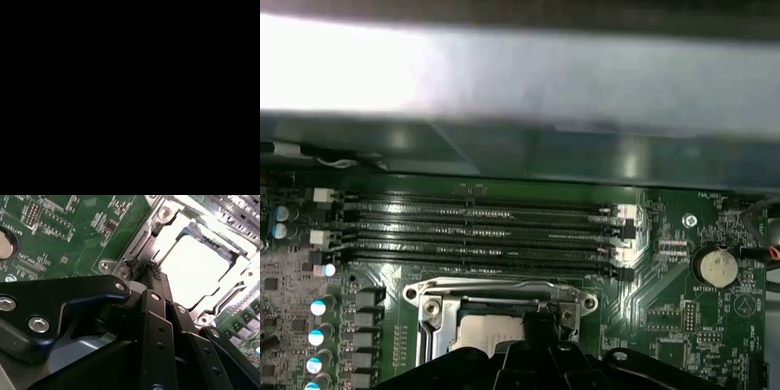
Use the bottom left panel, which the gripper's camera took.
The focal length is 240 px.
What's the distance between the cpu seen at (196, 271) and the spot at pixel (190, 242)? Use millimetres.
Around 20mm.
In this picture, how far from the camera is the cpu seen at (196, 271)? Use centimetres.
Around 15.5cm.
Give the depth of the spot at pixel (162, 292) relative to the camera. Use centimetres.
Around 13.9cm.
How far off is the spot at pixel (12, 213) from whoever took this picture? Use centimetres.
Around 15.1cm.
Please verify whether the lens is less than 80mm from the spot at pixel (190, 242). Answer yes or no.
No.
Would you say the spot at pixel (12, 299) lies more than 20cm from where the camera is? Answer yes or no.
No.
